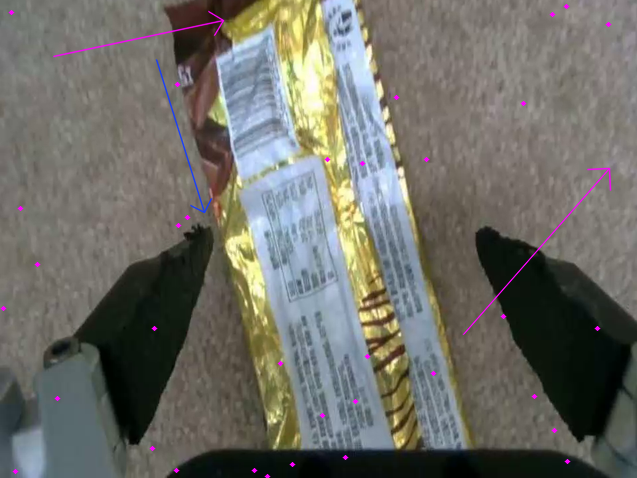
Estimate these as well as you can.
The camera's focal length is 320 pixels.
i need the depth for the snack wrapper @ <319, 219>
5.1 inches
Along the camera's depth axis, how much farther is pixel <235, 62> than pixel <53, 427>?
2.9 inches
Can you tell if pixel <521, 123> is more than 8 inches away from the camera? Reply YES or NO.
NO
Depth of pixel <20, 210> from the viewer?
5.3 inches
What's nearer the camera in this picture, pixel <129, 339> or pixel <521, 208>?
Pixel <129, 339>
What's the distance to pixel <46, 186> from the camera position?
5.3 inches
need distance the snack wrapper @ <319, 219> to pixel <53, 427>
3.6 inches
